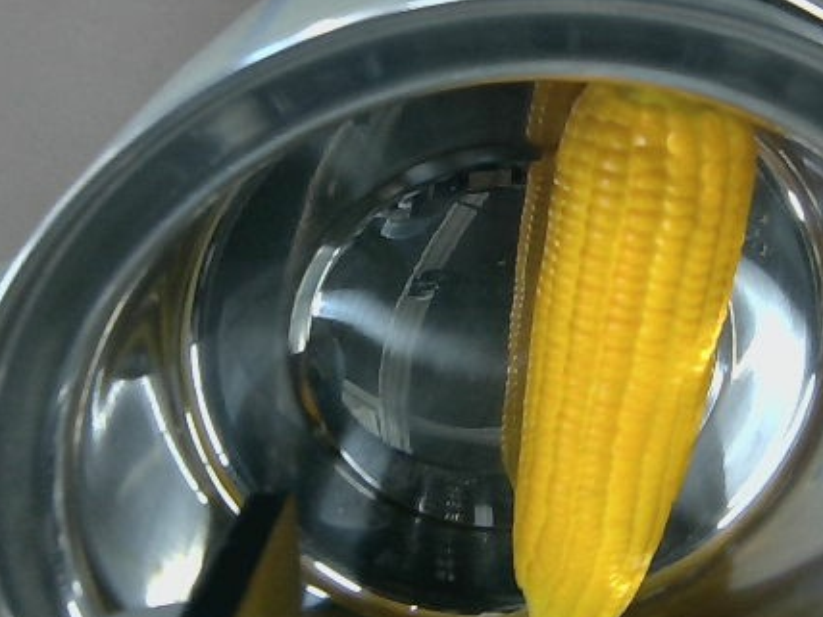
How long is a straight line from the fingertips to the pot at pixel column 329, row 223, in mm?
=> It's 114 mm.
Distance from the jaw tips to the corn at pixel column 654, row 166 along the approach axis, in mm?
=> Looks like 38 mm.
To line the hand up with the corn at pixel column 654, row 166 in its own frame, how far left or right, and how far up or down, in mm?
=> The alignment correction needed for the corn at pixel column 654, row 166 in the tool frame is 23 mm right and 59 mm up.
